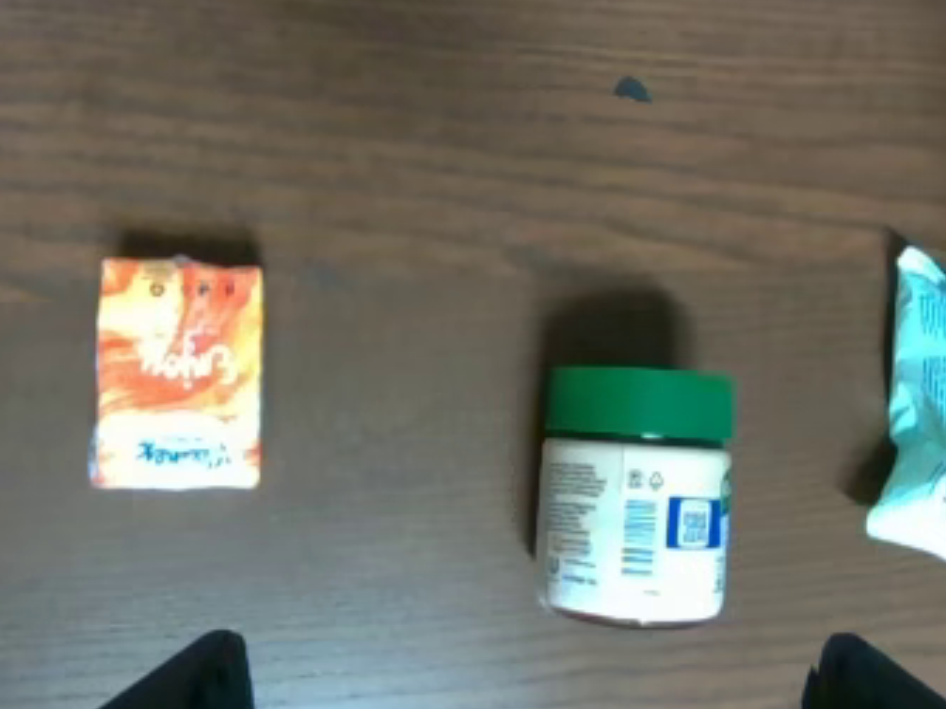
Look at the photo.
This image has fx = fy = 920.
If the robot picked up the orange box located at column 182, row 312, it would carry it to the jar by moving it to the right in the frame.
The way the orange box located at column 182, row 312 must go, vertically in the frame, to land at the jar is down.
